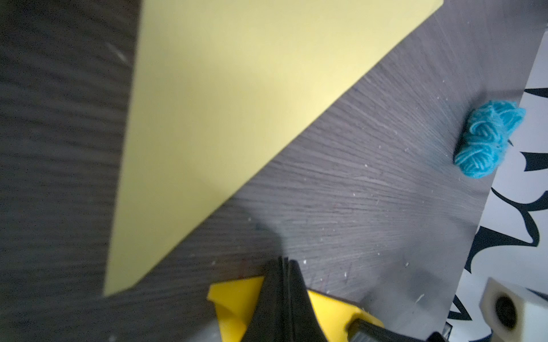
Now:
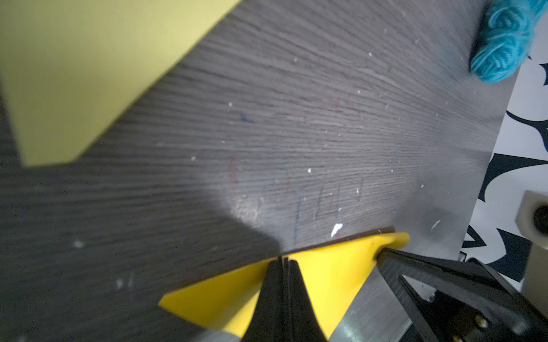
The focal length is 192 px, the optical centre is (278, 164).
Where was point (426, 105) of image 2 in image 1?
[413, 196]
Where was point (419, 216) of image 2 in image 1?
[402, 292]
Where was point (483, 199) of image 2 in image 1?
[469, 270]
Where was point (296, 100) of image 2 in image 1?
[301, 208]
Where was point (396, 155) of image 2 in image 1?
[383, 240]
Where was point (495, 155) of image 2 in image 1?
[481, 228]
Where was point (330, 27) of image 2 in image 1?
[335, 152]
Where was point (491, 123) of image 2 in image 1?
[476, 201]
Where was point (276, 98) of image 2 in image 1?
[286, 209]
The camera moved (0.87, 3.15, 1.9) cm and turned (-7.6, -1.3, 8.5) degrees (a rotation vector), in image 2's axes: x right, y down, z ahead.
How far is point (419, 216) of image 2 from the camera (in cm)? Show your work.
In image 1: (402, 292)
Lens distortion: small, but non-square pixels can throw off triangulation
Estimated depth ≈ 21.6 cm
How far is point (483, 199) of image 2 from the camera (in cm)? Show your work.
In image 1: (469, 270)
Lens distortion: small, but non-square pixels can throw off triangulation
Estimated depth ≈ 48.9 cm
